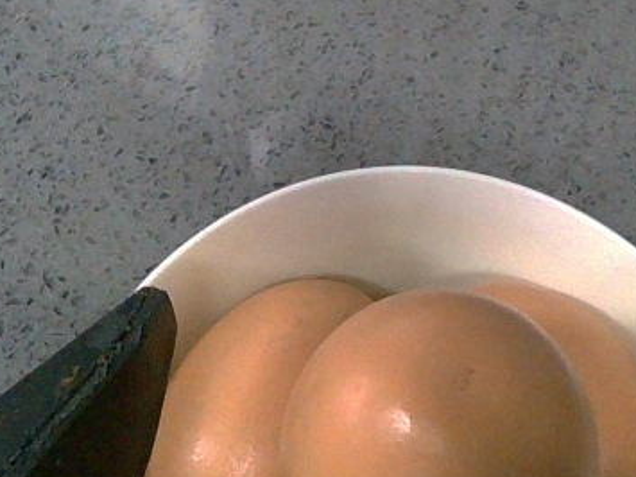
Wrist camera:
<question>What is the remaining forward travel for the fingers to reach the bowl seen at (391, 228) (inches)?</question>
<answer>Counting only the direction the gripper points, the bowl seen at (391, 228) is ahead of the jaw tips by 1.5 in.</answer>
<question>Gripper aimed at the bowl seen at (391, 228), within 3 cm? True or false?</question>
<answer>true</answer>
